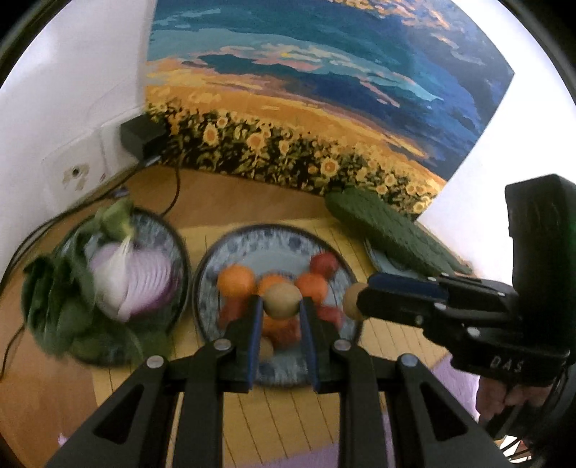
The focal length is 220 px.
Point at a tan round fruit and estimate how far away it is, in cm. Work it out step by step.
Pixel: (283, 300)
Edge pixels: (276, 283), (288, 318)
Apparent size = sqrt((288 - 276)^2 + (318 - 283)^2) = 37 px
Physical size ≈ 2.1 cm
Depth = focal length * physical size / apparent size = 220 * 2.1 / 37 = 12.5 cm
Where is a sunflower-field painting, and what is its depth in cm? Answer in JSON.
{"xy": [305, 108], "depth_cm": 23.0}
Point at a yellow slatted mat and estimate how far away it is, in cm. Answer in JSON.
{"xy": [280, 413], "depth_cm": 15.7}
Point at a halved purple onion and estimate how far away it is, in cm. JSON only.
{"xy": [133, 284], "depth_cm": 13.9}
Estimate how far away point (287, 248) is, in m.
0.252
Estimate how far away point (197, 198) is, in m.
0.276
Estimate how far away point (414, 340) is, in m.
0.234
